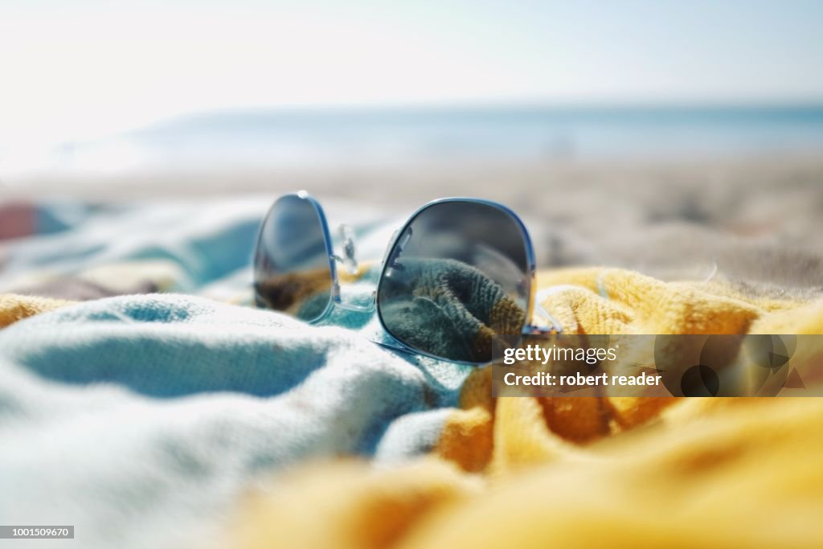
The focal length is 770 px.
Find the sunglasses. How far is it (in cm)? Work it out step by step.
Position in the image: (416, 277)
Opposite edges: (255, 255), (559, 327)
Span in pixels = sqrt((559 - 255)**2 + (327 - 255)**2) = 312 px
Real span ~ 11.9 cm
Depth = focal length * real span / span in pixels = 770 * 11.9 / 312 = 29.4 cm
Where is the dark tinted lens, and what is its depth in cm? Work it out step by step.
Position in the image: (456, 280)
Opposite edges: (415, 348), (498, 208)
Span in pixels = sqrt((498 - 415)**2 + (348 - 208)**2) = 163 px
Real span ~ 6.1 cm
Depth = focal length * real span / span in pixels = 770 * 6.1 / 163 = 28.8 cm
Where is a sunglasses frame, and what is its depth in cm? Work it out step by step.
Position in the image: (383, 265)
Opposite edges: (255, 245), (534, 292)
Span in pixels = sqrt((534 - 255)**2 + (292 - 245)**2) = 283 px
Real span ~ 10.6 cm
Depth = focal length * real span / span in pixels = 770 * 10.6 / 283 = 28.8 cm
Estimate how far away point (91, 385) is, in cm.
22.3
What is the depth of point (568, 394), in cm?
24.6
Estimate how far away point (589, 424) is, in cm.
23.9
